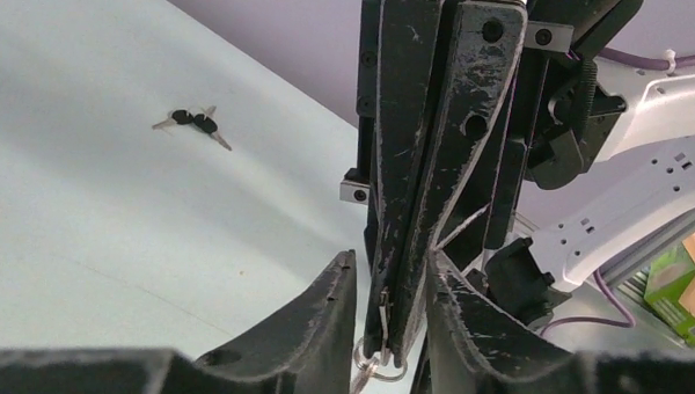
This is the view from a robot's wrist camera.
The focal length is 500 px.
Are the camera and the spot at pixel column 22, row 213 separated by more than 0.8 metres? Return a boolean. -> false
Tell me the depth offset from the spot at pixel column 13, row 194 to the spot at pixel column 307, row 270. -> 0.095 metres
I'd like the distance from the camera to the spot at pixel column 527, row 122. -> 0.198 metres
Give the depth of the spot at pixel column 448, row 118 relative to the camera. -> 0.169 metres
what depth is the spot at pixel column 82, row 183 at -> 0.512 metres
Tell me the distance from the camera to the spot at pixel column 599, row 345. -> 0.722 metres
Based on this photo, what's the distance between the spot at pixel column 82, row 183 and the spot at pixel column 448, row 118? -> 0.450 metres
How far apart, point to point, are the spot at pixel column 22, row 213 and the spot at pixel column 13, row 194? -> 0.023 metres
